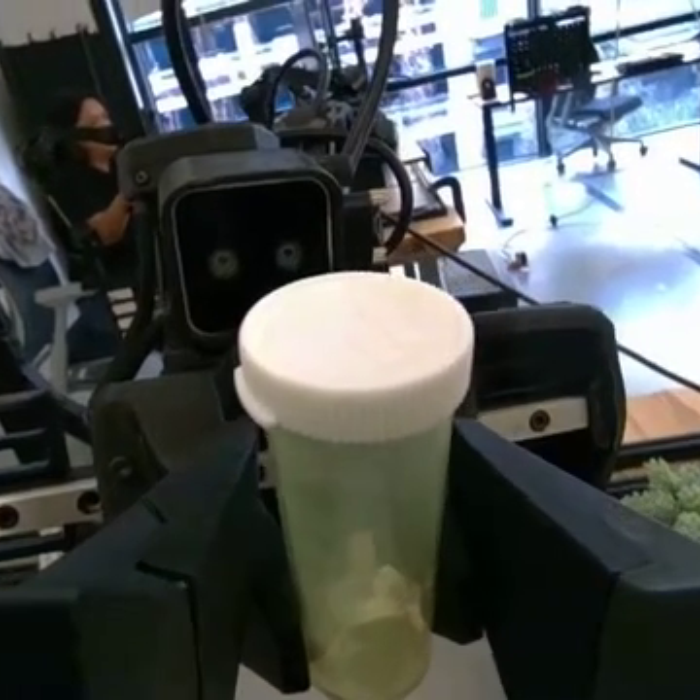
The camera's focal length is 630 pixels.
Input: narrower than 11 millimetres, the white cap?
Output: No
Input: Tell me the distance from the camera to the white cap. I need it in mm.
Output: 74
